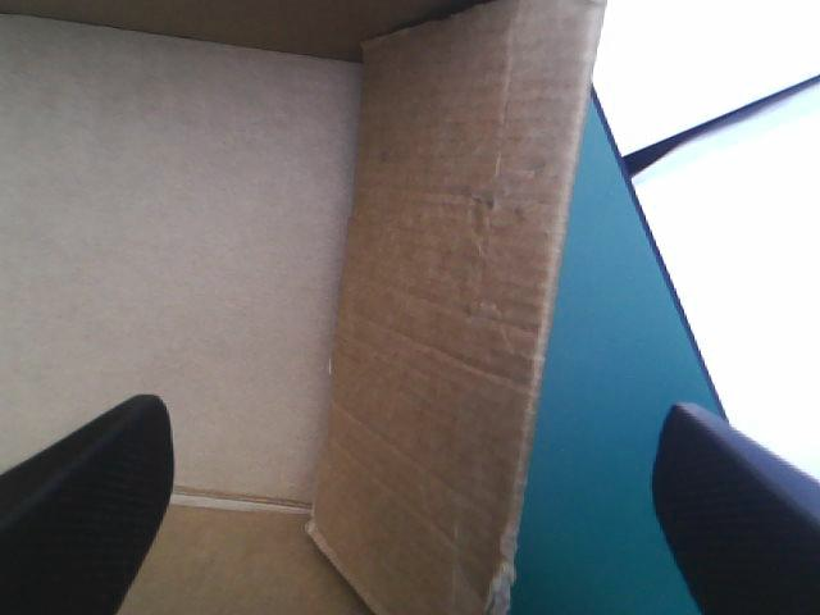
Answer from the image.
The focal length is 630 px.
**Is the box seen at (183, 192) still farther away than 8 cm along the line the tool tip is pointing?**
yes

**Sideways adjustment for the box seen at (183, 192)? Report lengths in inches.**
left: 4 in

